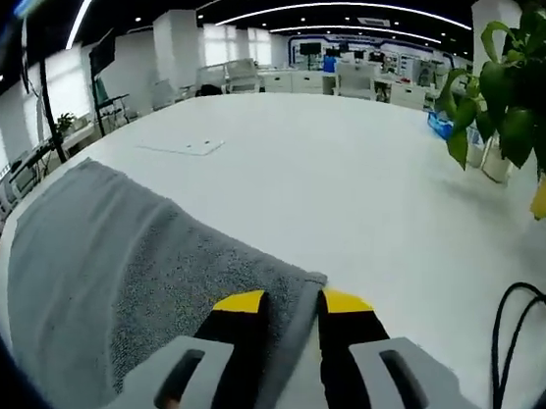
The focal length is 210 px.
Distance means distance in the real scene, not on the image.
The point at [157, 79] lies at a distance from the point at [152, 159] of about 499 cm.
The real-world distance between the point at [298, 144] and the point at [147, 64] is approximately 534 cm.
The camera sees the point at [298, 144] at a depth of 31 cm.
